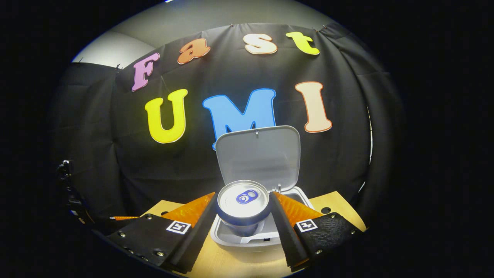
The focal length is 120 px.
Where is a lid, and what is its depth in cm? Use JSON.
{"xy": [257, 151], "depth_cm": 26.7}
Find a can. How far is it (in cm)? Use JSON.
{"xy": [242, 204], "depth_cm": 11.2}
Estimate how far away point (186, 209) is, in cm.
9.2
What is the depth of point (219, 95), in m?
0.537
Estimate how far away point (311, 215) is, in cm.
7.6
